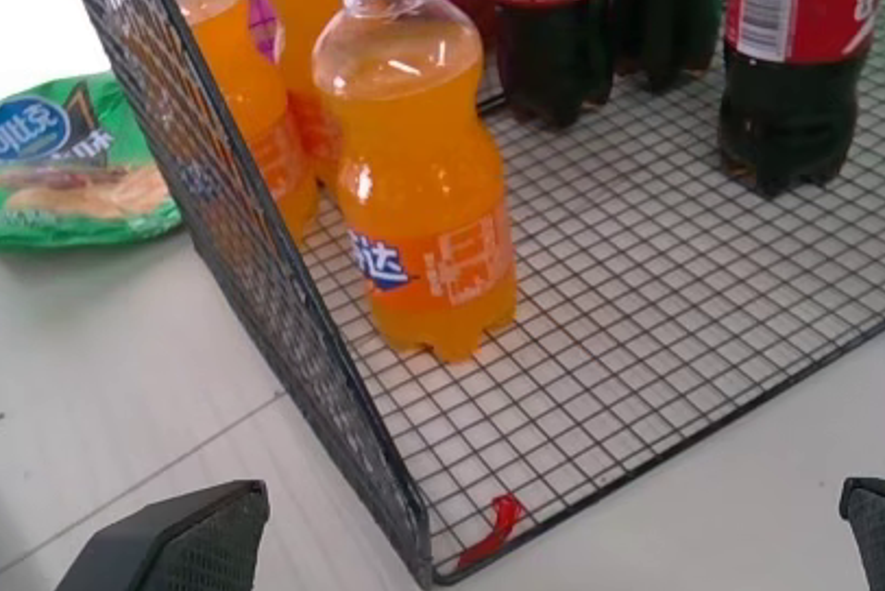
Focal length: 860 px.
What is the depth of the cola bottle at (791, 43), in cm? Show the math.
Physical span ≈ 5.6 cm
Edges: (727, 38), (868, 49)
Span in the image = √((868 - 727)² + (49 - 38)²) = 141 px
Distance = focal length × physical span / span in the image = 860 × 5.6 / 141 = 34.2 cm
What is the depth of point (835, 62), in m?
0.34
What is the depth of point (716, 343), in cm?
33.3
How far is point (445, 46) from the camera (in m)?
0.28
